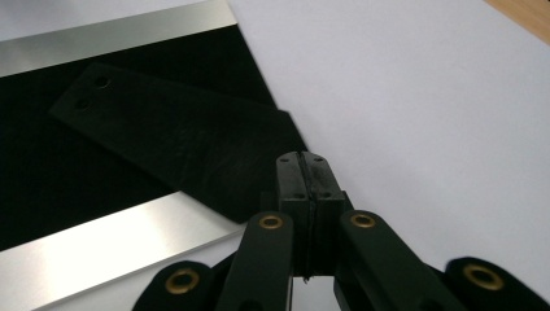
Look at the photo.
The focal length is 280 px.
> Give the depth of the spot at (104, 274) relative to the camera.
12.6 centimeters
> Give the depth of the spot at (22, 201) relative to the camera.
13.5 centimeters
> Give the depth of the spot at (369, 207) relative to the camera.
15.0 centimeters
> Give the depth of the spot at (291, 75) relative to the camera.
18.2 centimeters
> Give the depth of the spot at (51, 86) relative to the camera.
16.3 centimeters
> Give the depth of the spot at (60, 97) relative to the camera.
15.9 centimeters
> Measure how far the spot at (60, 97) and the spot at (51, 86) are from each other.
1.2 centimeters
